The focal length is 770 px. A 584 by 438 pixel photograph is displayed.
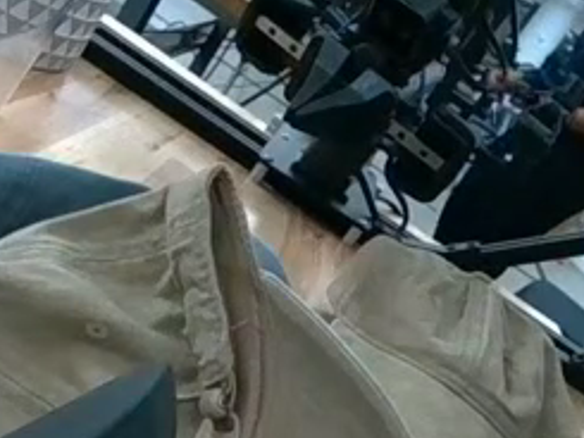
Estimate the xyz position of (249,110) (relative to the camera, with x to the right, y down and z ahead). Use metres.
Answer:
(-0.044, -0.118, 0.876)

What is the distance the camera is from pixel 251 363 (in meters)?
0.314

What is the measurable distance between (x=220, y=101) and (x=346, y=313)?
1.248ft

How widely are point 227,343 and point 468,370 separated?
0.228 metres

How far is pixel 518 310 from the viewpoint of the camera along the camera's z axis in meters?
0.579

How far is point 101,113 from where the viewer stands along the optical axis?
0.677 m

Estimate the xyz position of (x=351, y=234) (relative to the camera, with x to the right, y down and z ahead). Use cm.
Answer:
(6.2, 1.6, 78.0)

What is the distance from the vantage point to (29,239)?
0.337 metres

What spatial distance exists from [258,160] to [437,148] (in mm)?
271

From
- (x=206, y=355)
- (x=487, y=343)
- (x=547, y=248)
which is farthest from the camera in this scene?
(x=547, y=248)

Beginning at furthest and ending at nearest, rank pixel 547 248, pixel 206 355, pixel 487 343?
1. pixel 547 248
2. pixel 487 343
3. pixel 206 355

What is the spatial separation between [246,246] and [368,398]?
0.267 ft

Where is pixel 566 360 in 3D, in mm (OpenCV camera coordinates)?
(295, 152, 795)

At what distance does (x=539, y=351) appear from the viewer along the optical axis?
55.9 cm

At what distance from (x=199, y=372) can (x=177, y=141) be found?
0.445 meters

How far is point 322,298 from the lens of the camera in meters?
0.617

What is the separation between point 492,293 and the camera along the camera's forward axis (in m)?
0.568

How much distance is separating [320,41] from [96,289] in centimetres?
28.8

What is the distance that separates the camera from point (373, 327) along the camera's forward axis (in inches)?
20.55

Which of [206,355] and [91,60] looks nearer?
[206,355]

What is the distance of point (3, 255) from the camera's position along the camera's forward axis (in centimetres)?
32.7

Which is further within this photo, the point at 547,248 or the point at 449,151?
the point at 547,248
